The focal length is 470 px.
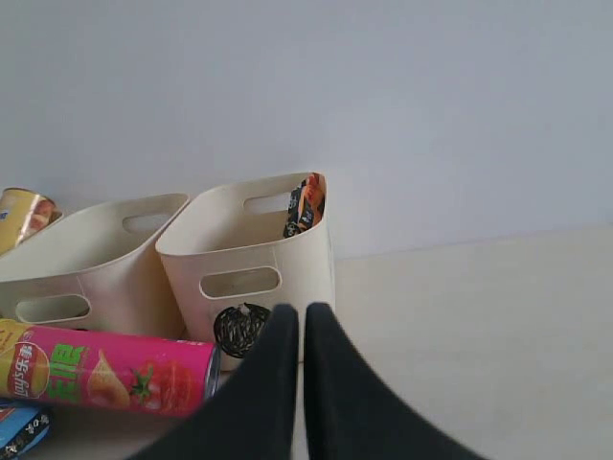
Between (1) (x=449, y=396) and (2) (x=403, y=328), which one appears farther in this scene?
(2) (x=403, y=328)

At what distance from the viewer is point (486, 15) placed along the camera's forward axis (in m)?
0.57

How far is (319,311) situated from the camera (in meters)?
0.11

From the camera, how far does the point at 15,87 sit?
0.64 meters

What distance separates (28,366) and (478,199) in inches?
22.16

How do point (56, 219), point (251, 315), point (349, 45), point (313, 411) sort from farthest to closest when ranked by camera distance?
1. point (56, 219)
2. point (349, 45)
3. point (251, 315)
4. point (313, 411)

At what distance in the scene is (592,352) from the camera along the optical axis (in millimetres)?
431

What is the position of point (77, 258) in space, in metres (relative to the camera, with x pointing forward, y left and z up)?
(0.647, 0.310, -0.067)

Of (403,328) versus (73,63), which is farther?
(73,63)

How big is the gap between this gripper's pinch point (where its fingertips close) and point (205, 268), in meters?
0.34

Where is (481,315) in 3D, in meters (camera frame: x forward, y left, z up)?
(0.515, -0.191, -0.115)

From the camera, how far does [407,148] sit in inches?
25.13

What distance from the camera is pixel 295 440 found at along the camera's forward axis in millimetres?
393

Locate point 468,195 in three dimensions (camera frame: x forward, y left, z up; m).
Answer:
(0.659, -0.228, 0.019)

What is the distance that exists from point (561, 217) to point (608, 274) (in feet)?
0.44

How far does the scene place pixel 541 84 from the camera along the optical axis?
23.51 inches

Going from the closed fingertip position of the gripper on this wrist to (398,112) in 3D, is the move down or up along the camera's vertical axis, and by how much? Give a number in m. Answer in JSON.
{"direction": "up", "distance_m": 0.159}

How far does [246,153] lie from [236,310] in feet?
0.85

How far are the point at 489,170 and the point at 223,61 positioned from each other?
38.2cm

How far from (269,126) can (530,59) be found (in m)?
0.34

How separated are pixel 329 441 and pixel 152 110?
635 millimetres

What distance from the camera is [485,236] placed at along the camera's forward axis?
68.1 centimetres

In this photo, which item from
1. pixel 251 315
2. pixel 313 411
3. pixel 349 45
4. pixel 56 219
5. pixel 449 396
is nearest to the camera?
pixel 313 411

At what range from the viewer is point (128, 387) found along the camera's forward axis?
0.41m

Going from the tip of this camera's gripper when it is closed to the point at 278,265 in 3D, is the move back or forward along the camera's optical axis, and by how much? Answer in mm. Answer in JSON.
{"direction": "forward", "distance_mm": 325}

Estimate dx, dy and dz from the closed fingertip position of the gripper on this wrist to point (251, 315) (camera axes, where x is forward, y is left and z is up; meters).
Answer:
(0.348, 0.052, -0.074)

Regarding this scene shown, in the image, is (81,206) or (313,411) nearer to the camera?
(313,411)
